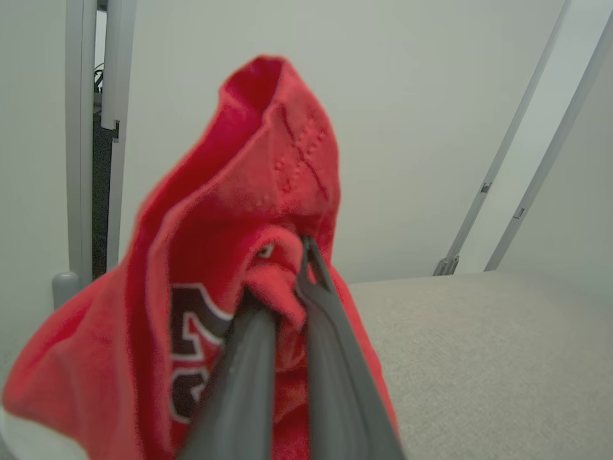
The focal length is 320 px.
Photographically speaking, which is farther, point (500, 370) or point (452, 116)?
point (452, 116)

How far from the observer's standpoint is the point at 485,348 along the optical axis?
396 millimetres

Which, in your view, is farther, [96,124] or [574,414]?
[96,124]

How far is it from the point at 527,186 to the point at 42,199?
1073 mm

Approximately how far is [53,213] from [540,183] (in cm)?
107.2

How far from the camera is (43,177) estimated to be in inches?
16.49

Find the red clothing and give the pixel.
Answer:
(245, 211)

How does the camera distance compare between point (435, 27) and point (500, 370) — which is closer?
point (500, 370)

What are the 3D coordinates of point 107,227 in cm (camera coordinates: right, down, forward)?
(-33.1, -0.4, 50.3)

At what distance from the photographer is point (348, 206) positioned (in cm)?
74.0

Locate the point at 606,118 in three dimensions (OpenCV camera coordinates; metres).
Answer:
(0.696, -0.258, 0.716)

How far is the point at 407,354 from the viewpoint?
13.70 inches

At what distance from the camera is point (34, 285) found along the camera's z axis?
47.5cm

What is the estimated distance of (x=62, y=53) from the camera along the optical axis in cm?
37.2

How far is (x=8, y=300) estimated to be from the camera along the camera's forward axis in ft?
1.520

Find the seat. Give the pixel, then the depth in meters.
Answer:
[495,358], 0.381 meters

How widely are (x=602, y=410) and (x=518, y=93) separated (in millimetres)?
829

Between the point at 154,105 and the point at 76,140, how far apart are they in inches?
4.66

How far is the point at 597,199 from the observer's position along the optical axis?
0.732 m
